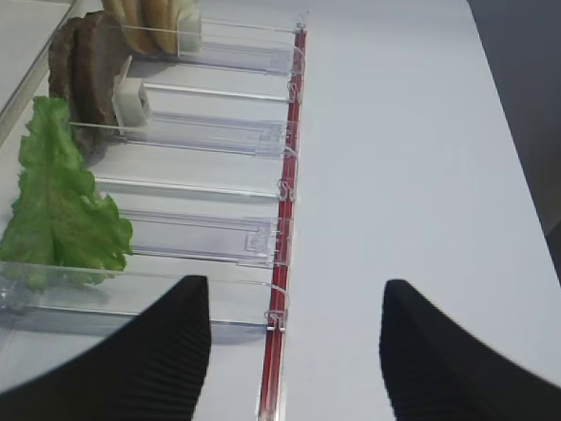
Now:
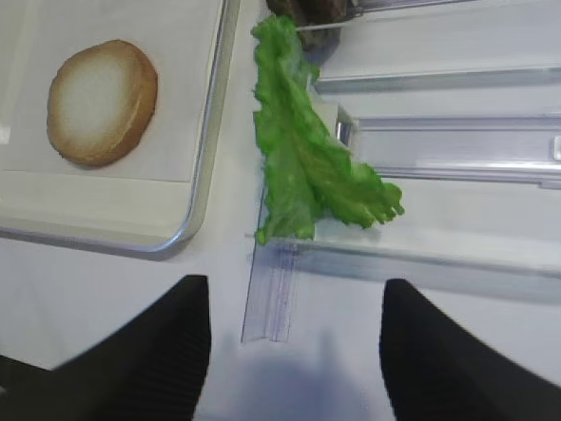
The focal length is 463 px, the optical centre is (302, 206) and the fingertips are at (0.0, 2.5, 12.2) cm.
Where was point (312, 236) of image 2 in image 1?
[41, 291]
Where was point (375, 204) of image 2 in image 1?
[109, 255]
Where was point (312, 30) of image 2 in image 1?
[83, 129]
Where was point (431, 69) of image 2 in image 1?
[170, 184]
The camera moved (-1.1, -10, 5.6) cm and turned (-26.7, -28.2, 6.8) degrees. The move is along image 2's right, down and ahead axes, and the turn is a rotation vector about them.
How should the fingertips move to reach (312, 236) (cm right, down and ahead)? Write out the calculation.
In image 1: (41, 291)
Lens distortion: small
Without the rotation = (41, 291) rotated by (26.7, 28.2, -6.8) degrees = (291, 84)
Shift in y = 84 - 236 = -152 px
Pixels from centre = 84 - 206 = -122 px
Depth = (focal length * move down - pixels from centre * move ahead) / shift = (463 * (-10) - (-122) * 5.6) / (-152) = (-4630 - (-683.2)) / (-152) = -3946.8 / (-152) = 26.0 cm
Right of the camera = (x - centre x) * depth / focal length = (312 - 302) * 26.0 / 463 = 0.6 cm
Down from the camera = (y - centre y) * depth / focal length = (236 - 206) * 26.0 / 463 = 1.7 cm
From the fingertips = (right, down, depth) - fingertips = (0.6, 1.7, 26.0) - (0.0, 2.5, 12.2) = (0.6, -0.8, 13.8) cm
Would closing now pinch that exact spot? no
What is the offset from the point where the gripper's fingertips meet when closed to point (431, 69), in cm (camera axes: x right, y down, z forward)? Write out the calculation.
In image 1: (170, 184)
Lens distortion: small
Without the rotation = (170, 184) rotated by (26.7, 28.2, -6.8) degrees = (388, -52)
Shift in y = -52 - 69 = -121 px
Pixels from centre = -52 - 206 = -258 px
Depth = (focal length * move down - pixels from centre * move ahead) / shift = (463 * (-10) - (-258) * 5.6) / (-121) = (-4630 - (-1444.8)) / (-121) = -3185.2 / (-121) = 26.3 cm
Right of the camera = (x - centre x) * depth / focal length = (431 - 302) * 26.3 / 463 = 7.3 cm
Down from the camera = (y - centre y) * depth / focal length = (69 - 206) * 26.3 / 463 = -7.8 cm
From the fingertips = (right, down, depth) - fingertips = (7.3, -7.8, 26.3) - (0.0, 2.5, 12.2) = (7.3, -10.3, 14.1) cm
Would closing now pinch that exact spot? no
